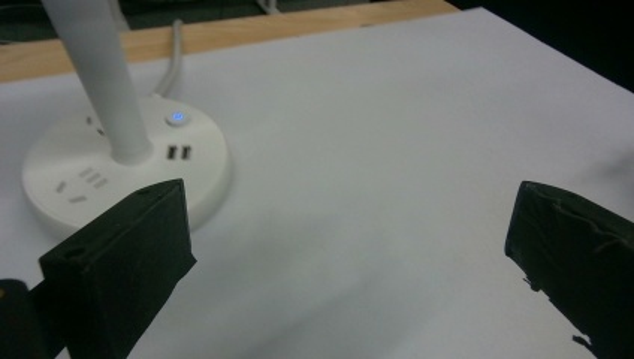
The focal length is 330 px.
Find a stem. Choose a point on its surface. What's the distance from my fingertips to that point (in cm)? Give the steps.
Where the fingertips would meet: at (344, 201), depth ≈ 11.4 cm
Stem: at (103, 83), depth ≈ 15.5 cm
Ahead = object depth − fingertip depth = 15.5 − 11.4 = 4.1 cm
Right of the fingertips ≈ -11.2 cm
Down from the fingertips ≈ -5.4 cm
Total distance = √(ahead² + right² + down²) = √(4.1² + (-11.2)² + (-5.4)²) = 13.1 cm
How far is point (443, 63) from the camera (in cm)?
41.7
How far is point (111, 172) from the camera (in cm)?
19.2
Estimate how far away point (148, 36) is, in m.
0.363
